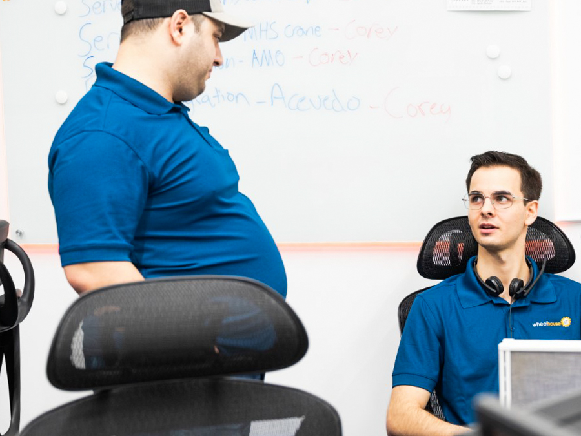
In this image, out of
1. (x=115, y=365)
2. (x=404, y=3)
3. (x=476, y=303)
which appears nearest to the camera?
(x=115, y=365)

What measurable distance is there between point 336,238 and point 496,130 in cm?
65

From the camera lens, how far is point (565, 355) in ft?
4.25

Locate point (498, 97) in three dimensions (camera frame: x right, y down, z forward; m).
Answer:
(0.70, -0.40, 2.59)

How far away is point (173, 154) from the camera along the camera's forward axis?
1673 mm

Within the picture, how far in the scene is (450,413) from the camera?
7.04 ft

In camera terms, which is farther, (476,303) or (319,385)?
(319,385)

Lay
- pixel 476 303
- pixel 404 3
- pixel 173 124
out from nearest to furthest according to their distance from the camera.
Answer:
pixel 173 124 → pixel 476 303 → pixel 404 3

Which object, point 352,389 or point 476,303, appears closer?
point 476,303

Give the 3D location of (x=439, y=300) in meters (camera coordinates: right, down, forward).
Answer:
(0.42, 0.23, 2.19)

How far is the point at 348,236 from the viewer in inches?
105

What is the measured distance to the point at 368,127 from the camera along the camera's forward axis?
2.63 meters

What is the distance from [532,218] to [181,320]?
1.38m

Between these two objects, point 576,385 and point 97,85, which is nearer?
point 576,385

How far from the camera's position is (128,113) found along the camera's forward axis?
5.39 feet

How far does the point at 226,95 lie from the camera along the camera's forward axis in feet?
8.72

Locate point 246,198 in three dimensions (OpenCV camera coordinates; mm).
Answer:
(-105, -46, 1868)

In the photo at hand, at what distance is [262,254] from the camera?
177cm

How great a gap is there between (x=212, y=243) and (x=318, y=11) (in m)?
1.19

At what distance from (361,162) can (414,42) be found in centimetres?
44

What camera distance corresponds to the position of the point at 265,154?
267cm

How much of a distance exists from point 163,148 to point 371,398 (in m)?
1.40

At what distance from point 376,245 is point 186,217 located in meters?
1.09
